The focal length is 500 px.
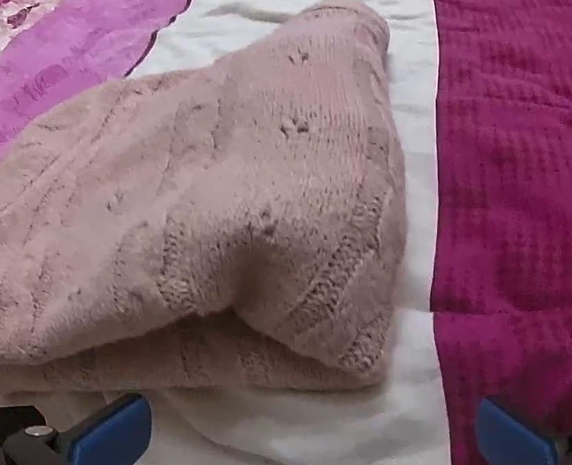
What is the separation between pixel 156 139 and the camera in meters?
0.225

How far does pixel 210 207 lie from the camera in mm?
159

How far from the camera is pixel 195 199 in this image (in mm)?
166

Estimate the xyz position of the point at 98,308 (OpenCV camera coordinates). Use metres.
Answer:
(-0.065, 0.025, 0.167)

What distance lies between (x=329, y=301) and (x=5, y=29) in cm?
114.4

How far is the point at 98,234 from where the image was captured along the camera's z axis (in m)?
0.197

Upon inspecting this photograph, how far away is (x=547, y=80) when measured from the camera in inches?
10.75

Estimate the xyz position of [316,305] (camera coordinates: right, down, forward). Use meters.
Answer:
(0.009, 0.022, 0.155)

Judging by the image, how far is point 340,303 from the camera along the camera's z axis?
0.155m

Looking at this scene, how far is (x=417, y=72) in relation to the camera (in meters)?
0.309

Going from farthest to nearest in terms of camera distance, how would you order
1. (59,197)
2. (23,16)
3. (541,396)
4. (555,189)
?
(23,16) → (59,197) → (555,189) → (541,396)

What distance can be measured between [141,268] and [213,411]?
0.233ft

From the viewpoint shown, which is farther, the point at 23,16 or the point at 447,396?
the point at 23,16

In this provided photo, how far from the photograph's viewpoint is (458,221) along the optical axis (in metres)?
0.217

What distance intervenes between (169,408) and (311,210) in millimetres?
109

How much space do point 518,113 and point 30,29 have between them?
89.2cm

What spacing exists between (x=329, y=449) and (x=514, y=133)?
0.173 meters

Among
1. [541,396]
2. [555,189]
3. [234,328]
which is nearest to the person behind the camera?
[541,396]

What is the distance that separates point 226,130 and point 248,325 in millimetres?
76

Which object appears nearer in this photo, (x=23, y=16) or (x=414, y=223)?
(x=414, y=223)

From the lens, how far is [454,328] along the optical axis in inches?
6.81

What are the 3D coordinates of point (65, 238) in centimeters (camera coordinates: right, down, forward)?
(-9.6, 0.1, 20.9)
